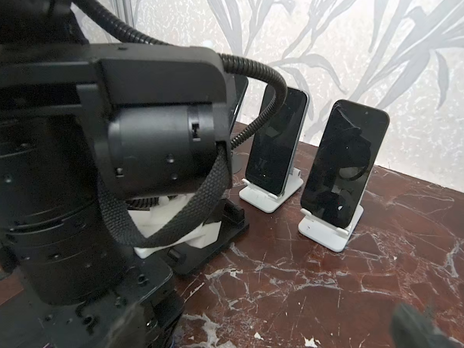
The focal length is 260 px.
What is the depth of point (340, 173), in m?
0.338
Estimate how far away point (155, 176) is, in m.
0.119
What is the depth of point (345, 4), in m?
0.511
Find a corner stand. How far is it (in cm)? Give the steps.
Position in the image: (329, 235)
Edges: (299, 231), (354, 228)
Size in pixels = sqrt((354 - 299)^2 + (231 - 228)^2) = 55 px
Actual size ≈ 7.3 cm
Distance from the camera = focal length * actual size / size in pixels = 260 * 7.3 / 55 = 34.5 cm
